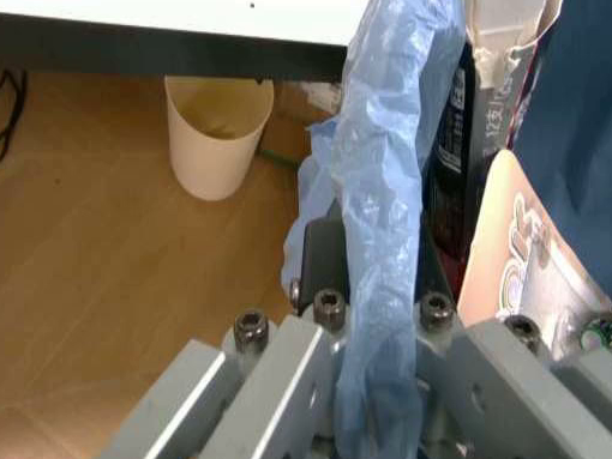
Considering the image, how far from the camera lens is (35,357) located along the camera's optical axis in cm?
76.7

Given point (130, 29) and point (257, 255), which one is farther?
point (257, 255)

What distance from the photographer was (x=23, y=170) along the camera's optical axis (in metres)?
0.86

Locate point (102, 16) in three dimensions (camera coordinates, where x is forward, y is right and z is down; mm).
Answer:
(173, -89, -71)

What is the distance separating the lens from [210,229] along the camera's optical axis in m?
0.95

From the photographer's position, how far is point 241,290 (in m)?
0.94

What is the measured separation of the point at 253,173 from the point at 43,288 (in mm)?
494

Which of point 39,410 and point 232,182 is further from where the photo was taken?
point 232,182

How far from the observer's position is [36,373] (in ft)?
2.50

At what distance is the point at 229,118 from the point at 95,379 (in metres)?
0.52

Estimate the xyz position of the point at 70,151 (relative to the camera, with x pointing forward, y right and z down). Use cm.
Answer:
(90.4, -53.4, -13.4)

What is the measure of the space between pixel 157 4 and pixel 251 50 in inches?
1.90

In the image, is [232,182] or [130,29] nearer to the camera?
[130,29]

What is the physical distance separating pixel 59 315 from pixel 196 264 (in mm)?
271

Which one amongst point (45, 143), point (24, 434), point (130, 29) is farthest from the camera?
point (45, 143)

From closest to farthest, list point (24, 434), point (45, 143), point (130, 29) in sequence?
1. point (130, 29)
2. point (24, 434)
3. point (45, 143)

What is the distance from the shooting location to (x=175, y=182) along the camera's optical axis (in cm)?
96.2

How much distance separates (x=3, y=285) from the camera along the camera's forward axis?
2.576ft

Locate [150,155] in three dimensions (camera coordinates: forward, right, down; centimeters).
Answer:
(96.4, -37.8, -13.7)

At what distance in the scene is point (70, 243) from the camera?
33.30 inches

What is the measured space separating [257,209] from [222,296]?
195 mm

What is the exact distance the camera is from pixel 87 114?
37.20 inches

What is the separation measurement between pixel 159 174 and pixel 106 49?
812 millimetres
